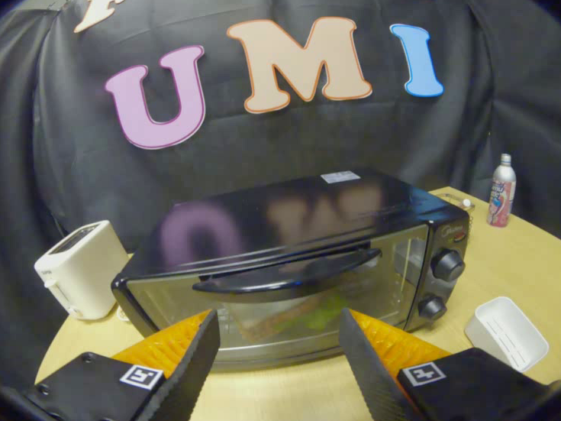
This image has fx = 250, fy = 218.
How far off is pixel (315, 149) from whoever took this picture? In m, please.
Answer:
0.630m.
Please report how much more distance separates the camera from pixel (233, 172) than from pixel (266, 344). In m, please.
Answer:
0.426m.
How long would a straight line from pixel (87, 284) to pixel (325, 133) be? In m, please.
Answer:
0.651m.
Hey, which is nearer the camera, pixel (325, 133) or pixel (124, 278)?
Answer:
Pixel (124, 278).
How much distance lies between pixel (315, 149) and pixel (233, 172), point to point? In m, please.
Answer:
0.222m.
